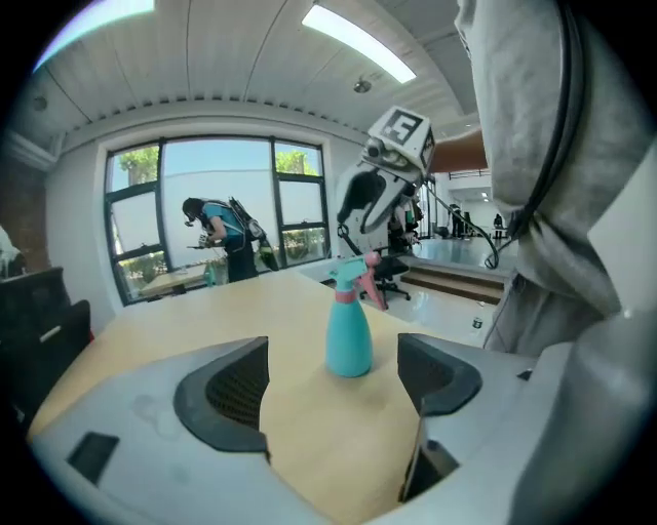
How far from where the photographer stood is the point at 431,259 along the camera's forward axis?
285.5cm

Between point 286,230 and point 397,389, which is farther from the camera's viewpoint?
point 286,230

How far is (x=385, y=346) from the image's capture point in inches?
12.14

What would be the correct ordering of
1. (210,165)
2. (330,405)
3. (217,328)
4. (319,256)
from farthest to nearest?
(319,256)
(210,165)
(217,328)
(330,405)

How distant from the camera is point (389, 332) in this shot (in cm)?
34.8

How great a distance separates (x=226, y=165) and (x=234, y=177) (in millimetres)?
236

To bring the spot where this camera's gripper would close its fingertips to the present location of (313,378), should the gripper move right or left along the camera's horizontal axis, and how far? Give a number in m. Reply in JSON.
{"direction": "left", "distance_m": 0.043}

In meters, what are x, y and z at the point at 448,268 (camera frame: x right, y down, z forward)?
(2.085, 0.111, 2.416)

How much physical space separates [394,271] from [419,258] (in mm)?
1517

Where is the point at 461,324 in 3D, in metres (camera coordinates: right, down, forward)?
(1.488, 0.726, 1.410)

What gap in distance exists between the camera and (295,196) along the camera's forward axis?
8.291 feet

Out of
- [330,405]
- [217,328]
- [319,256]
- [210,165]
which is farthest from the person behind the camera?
[319,256]

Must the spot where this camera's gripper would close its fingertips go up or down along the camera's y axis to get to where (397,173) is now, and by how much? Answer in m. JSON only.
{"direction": "up", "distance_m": 0.184}

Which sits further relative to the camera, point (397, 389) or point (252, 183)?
point (252, 183)

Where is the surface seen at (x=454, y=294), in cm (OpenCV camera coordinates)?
(183.7, 49.7, 196.0)

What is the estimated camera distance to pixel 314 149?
8.352 feet

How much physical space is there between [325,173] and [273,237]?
1.525 m

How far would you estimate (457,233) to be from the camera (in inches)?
217.67

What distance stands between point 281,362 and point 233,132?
2.907m

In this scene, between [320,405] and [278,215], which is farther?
[278,215]

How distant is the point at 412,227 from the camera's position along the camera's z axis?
3575 millimetres

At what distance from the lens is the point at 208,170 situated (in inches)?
67.13

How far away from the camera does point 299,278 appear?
0.819 metres

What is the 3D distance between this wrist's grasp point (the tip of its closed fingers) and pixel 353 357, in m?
0.161

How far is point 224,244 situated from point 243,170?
1499mm

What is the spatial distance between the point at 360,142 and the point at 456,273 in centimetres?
308.2

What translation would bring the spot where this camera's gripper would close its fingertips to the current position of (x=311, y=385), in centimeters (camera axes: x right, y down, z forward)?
(-4.6, 16.7, 12.1)
